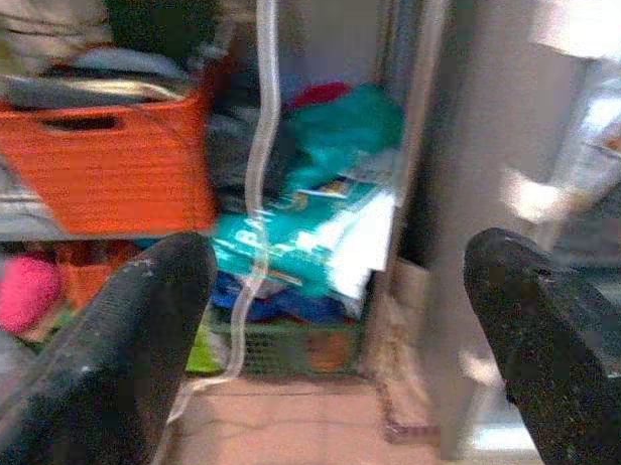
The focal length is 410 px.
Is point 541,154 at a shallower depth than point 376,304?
Yes.
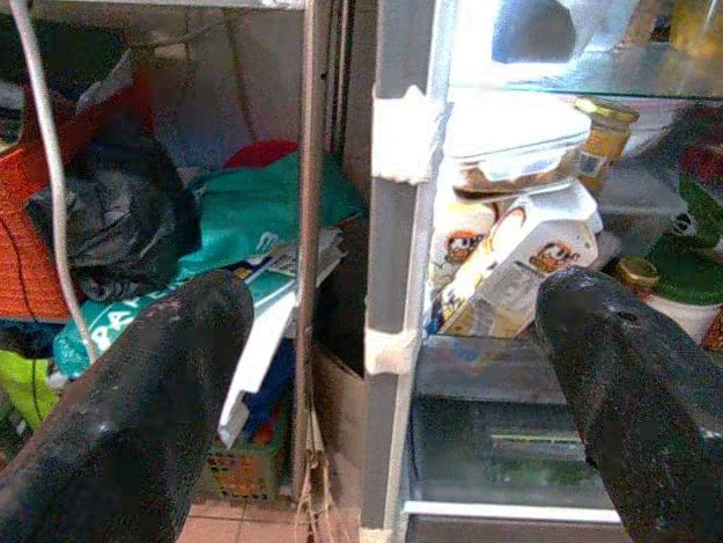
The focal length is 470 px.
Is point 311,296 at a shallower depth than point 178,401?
No.
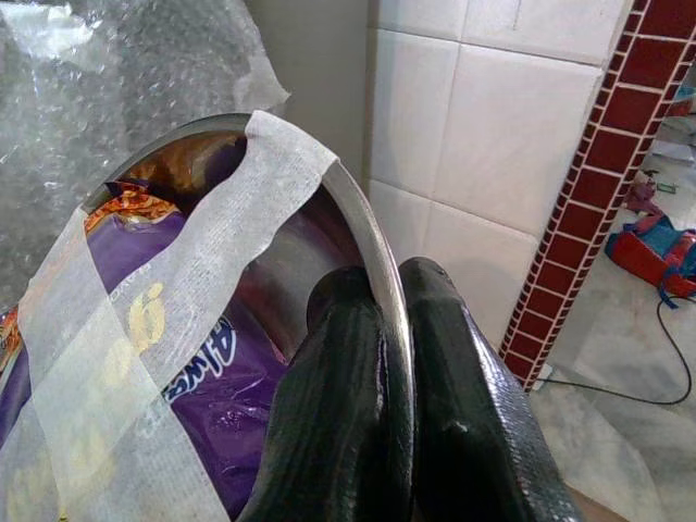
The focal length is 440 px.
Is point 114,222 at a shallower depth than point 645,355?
Yes.
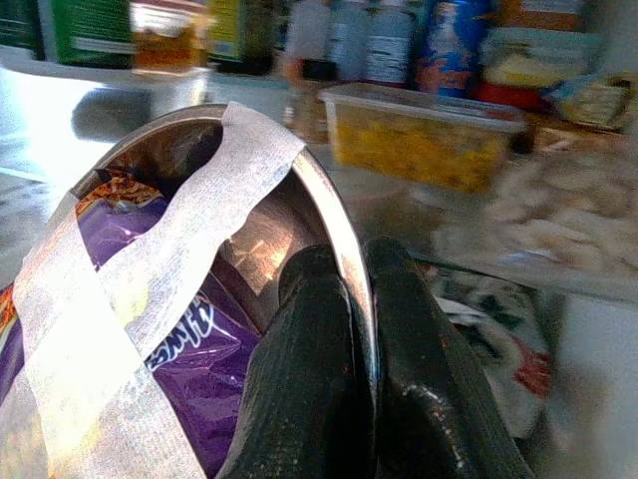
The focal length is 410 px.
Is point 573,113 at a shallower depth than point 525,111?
Yes.
